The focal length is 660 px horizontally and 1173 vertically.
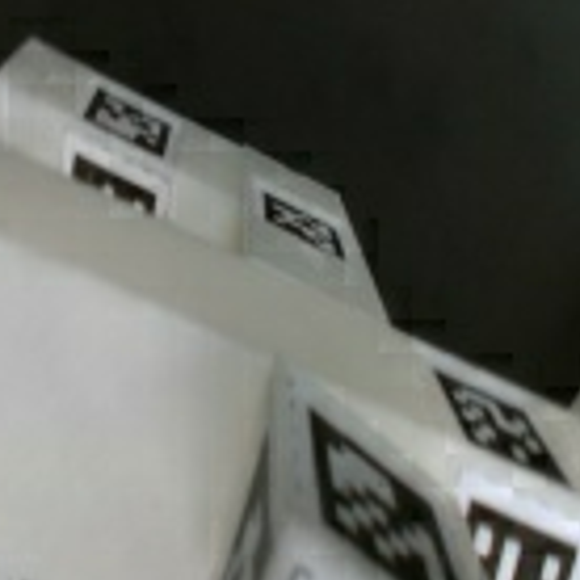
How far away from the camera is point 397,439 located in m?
0.11

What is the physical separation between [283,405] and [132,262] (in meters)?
0.03

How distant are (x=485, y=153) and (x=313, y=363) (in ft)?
0.38

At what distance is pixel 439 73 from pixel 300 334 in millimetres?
104

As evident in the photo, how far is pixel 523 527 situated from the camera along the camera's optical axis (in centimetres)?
11.1

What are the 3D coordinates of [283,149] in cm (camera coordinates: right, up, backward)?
(-0.2, 2.3, -19.8)

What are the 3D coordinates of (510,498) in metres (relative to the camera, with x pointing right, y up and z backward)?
(0.036, -0.019, -0.109)

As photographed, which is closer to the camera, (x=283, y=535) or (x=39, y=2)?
(x=283, y=535)

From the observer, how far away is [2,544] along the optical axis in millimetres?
101

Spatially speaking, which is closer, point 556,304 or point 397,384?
point 397,384

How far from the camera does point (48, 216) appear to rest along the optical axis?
0.10 metres

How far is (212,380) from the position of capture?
10.1 cm

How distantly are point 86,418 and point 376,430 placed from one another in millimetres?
44

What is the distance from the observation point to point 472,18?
196 millimetres

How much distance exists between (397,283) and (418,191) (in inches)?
0.68

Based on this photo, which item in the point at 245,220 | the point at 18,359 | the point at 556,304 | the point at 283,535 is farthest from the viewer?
the point at 556,304

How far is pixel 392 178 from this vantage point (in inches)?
7.94

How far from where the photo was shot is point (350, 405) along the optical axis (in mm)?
103

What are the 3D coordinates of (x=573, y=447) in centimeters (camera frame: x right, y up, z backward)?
(5.5, -1.7, -12.9)

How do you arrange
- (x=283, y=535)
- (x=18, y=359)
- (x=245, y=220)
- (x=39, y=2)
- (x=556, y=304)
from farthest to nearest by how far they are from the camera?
(x=556, y=304) > (x=39, y=2) > (x=245, y=220) > (x=18, y=359) > (x=283, y=535)

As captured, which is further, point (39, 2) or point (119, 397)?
point (39, 2)

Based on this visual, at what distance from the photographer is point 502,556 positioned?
0.11 meters

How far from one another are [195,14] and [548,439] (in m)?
0.12
